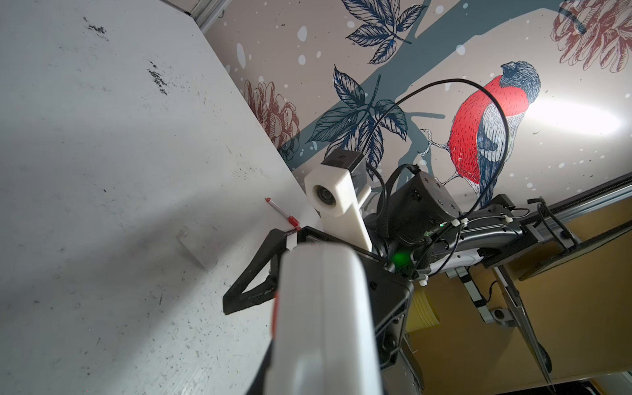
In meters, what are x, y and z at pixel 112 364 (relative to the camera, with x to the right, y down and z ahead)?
(-0.176, 0.140, 0.193)

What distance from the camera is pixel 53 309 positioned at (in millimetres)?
179

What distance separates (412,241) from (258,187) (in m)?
0.363

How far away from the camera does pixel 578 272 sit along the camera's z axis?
71.0 centimetres

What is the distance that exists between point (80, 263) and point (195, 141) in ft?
0.825

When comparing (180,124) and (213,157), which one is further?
(213,157)

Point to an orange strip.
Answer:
[274,314]

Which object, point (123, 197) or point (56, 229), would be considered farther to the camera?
point (123, 197)

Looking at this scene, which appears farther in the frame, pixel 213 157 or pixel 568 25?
pixel 568 25

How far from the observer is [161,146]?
34.0 centimetres

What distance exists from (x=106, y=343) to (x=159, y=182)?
0.182 m

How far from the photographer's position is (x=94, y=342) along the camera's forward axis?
19.0 centimetres

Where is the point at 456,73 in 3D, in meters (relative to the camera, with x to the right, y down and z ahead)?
(0.366, -0.287, 0.572)

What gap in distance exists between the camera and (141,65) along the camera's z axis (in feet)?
1.245

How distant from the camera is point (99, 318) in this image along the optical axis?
199mm

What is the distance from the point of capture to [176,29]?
1.730 ft

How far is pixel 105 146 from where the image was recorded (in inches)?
10.64

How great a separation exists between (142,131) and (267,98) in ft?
1.462
